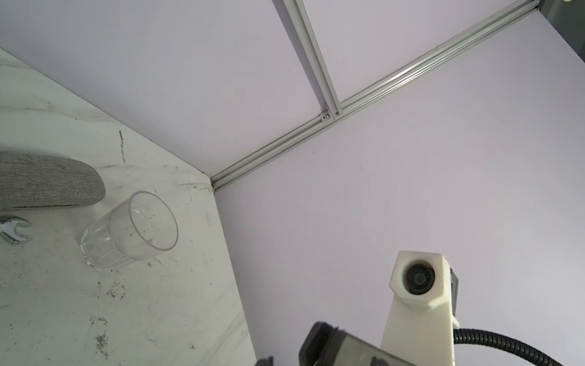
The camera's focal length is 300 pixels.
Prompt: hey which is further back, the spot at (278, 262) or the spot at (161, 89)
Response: The spot at (278, 262) is further away.

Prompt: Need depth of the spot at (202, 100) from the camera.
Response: 26.3 inches.

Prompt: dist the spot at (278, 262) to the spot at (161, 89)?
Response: It's about 17.3 inches.

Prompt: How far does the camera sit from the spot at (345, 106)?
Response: It's about 31.9 inches away.

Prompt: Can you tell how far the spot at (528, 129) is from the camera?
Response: That's 25.3 inches.

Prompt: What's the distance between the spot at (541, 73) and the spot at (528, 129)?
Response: Just about 5.5 inches.

